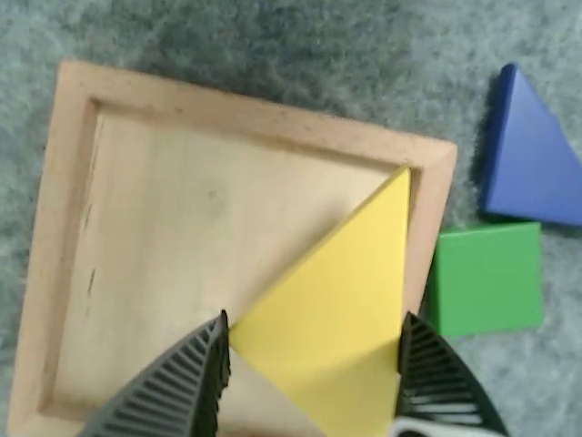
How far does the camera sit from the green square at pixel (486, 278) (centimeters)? 14.1 cm
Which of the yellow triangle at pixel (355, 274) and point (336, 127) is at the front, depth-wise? the yellow triangle at pixel (355, 274)
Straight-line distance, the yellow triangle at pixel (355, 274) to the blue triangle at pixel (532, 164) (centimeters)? 7.4 cm
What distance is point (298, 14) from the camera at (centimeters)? 12.0 cm
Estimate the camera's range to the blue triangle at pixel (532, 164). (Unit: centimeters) 13.2 cm
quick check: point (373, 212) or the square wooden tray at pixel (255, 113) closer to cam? point (373, 212)
